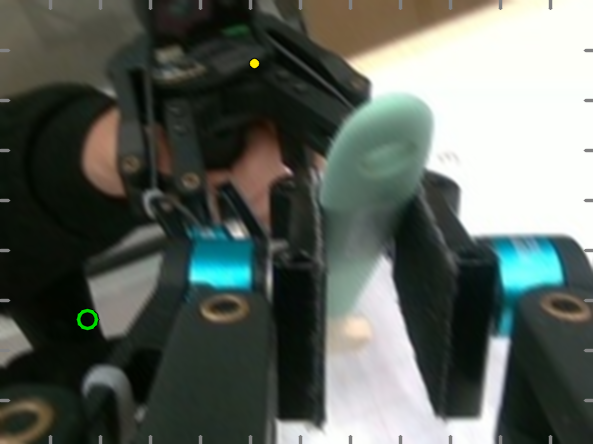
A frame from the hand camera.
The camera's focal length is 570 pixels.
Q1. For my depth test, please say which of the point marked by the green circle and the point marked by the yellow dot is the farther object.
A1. The point marked by the green circle

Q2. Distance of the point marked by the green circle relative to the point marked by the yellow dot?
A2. 0.349 m

